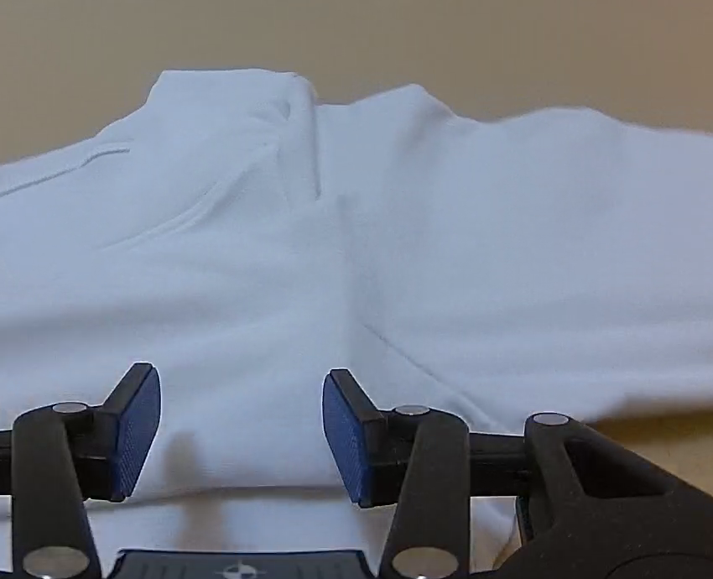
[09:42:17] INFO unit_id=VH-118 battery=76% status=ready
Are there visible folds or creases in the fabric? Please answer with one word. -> Yes
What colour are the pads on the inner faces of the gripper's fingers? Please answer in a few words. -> Dark blue.
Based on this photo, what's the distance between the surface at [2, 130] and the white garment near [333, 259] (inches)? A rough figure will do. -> Approximately 11 inches.
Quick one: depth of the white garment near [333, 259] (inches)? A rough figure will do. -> Approximately 9 inches.
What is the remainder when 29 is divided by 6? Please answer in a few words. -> The remainder is 5.
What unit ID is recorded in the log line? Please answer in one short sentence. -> The recorded unit ID is VH-118.
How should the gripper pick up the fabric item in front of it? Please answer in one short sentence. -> Pinch a raised fold gently between the fingers and lift slowly to avoid pulling the fabric out of shape.
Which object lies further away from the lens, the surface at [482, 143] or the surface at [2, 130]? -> The surface at [2, 130].
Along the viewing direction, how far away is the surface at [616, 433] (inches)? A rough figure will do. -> Approximately 7 inches.
